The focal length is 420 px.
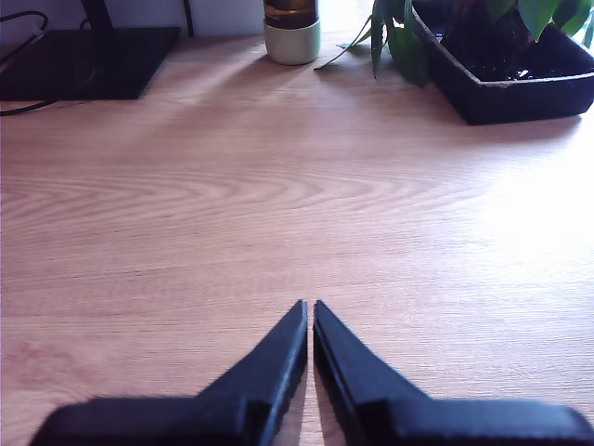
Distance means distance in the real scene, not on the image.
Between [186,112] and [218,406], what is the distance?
0.385m

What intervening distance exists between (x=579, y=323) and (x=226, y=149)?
0.914 ft

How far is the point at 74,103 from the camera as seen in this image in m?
0.425

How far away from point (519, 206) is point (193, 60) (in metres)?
0.376

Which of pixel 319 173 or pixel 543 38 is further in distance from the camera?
pixel 543 38

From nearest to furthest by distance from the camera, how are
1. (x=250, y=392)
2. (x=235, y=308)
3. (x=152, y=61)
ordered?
(x=250, y=392) < (x=235, y=308) < (x=152, y=61)

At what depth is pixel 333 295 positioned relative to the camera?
249 mm

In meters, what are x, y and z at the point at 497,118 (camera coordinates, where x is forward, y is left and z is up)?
(0.373, -0.172, 0.094)

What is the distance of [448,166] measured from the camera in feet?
1.078

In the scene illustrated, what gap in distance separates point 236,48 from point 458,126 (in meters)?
0.279

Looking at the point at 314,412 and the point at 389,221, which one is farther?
the point at 389,221

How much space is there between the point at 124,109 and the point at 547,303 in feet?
1.286

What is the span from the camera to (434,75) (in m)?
0.432

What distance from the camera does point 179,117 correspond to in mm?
399

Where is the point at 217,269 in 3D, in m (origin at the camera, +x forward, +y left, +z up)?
(0.267, 0.054, -0.028)

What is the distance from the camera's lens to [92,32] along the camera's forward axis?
511mm

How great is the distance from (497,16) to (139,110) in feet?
1.137

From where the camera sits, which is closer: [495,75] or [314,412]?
[314,412]

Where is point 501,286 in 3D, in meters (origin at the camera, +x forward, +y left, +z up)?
(0.248, -0.116, -0.036)

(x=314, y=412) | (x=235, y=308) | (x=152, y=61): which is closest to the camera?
(x=314, y=412)

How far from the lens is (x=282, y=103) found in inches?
16.07

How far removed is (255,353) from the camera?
95 mm

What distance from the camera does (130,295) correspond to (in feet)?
0.840
